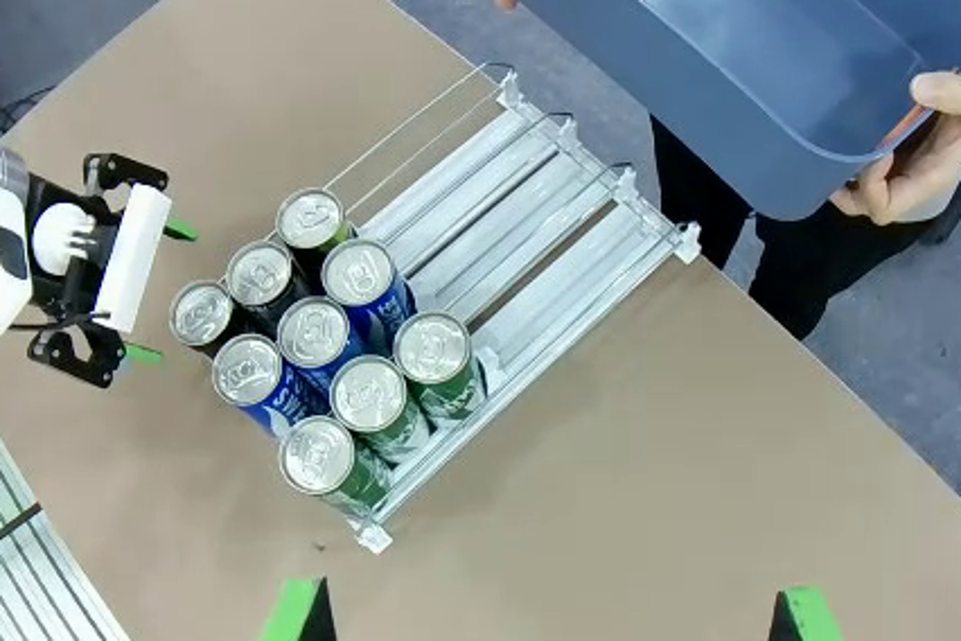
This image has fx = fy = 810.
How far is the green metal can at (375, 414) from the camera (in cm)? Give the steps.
Physical size ≈ 4.3 cm
Edge pixels: (359, 431), (405, 385)
Size in the image = √((405 - 359)² + (431 - 385)²) = 65 px
Distance from the camera = focal length × physical size / size in the image = 810 × 4.3 / 65 = 53.6 cm
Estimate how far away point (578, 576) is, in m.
0.63
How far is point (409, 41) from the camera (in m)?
0.78
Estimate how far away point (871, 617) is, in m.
0.61
